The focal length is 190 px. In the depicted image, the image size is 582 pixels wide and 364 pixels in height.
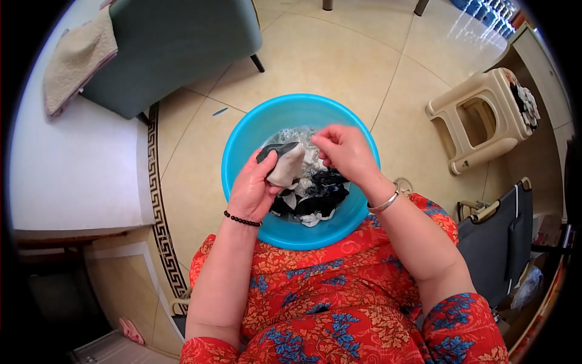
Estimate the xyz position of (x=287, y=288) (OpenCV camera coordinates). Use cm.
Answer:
(-1.9, 25.0, 39.4)

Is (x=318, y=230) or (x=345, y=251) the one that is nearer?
(x=345, y=251)

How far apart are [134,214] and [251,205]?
2.768ft

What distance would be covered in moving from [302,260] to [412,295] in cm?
25.6

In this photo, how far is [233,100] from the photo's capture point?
812mm

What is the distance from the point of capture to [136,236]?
0.796 metres

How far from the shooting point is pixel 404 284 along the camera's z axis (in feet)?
0.957

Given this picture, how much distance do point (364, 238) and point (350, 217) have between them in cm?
6.1

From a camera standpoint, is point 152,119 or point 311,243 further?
point 152,119

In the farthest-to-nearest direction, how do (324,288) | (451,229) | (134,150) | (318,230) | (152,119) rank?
1. (152,119)
2. (134,150)
3. (318,230)
4. (324,288)
5. (451,229)

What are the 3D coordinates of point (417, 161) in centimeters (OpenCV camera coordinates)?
(55.6, -9.7, 71.4)

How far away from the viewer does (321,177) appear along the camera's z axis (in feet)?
1.635

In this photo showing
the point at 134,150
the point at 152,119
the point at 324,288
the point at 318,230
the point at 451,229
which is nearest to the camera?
the point at 451,229

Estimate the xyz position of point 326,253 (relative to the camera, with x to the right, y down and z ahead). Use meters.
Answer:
(0.067, 0.150, 0.381)

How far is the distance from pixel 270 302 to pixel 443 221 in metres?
0.390

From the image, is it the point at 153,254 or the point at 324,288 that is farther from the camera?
the point at 153,254

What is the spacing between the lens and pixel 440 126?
0.690m

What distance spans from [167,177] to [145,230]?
36.4 centimetres

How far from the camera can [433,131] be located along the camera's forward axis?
72.0cm

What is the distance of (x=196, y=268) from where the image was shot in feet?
1.001

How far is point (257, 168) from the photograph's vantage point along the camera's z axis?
0.885ft

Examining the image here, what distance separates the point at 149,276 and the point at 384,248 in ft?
4.011

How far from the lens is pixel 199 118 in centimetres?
81.5
